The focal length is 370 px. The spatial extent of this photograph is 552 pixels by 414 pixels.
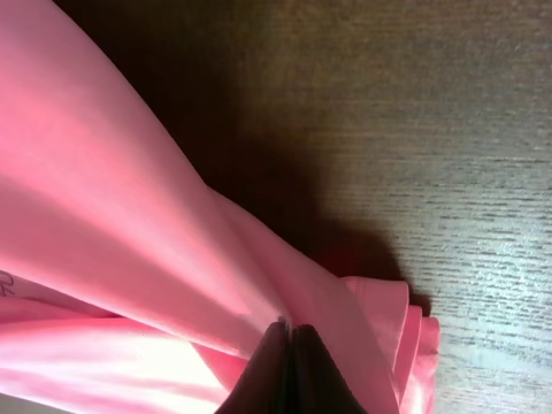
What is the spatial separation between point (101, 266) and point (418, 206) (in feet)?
0.380

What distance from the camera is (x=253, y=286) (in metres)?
0.121

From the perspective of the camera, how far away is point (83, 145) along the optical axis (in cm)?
12.2

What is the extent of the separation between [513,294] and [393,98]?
90mm

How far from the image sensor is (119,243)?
0.133 metres

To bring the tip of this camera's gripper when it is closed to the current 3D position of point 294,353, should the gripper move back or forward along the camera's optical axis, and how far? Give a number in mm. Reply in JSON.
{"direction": "back", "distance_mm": 19}

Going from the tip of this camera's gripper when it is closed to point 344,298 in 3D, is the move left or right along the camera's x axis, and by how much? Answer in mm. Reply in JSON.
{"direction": "right", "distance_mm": 21}

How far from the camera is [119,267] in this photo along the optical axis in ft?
0.446

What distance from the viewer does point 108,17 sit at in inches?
4.92

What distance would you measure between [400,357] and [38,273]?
0.138m

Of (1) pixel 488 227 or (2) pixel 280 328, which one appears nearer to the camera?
(2) pixel 280 328

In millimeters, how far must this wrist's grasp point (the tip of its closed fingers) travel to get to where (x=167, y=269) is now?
56

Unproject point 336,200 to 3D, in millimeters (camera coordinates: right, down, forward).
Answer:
(23, -2, 138)

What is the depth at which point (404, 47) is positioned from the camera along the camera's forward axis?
10.7 centimetres

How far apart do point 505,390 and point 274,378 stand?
0.505 ft

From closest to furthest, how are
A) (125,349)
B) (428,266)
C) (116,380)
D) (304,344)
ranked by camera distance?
(304,344)
(428,266)
(125,349)
(116,380)

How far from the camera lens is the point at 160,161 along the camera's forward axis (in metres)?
0.121

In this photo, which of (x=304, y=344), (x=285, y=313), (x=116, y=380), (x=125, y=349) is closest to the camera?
(x=304, y=344)

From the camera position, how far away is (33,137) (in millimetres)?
125

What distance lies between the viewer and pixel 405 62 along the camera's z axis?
0.359ft

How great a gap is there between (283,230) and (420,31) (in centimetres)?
8.4

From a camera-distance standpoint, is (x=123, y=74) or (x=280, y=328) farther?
(x=123, y=74)

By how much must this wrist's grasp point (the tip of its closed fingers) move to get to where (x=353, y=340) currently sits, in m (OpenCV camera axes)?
(0.023, 0.010, 0.030)

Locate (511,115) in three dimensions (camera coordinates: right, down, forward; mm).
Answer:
(71, -28, 109)

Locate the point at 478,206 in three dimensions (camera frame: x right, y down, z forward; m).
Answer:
(0.070, 0.000, 0.125)

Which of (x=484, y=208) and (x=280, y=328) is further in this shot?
(x=484, y=208)

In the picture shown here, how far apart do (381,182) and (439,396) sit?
0.118 m
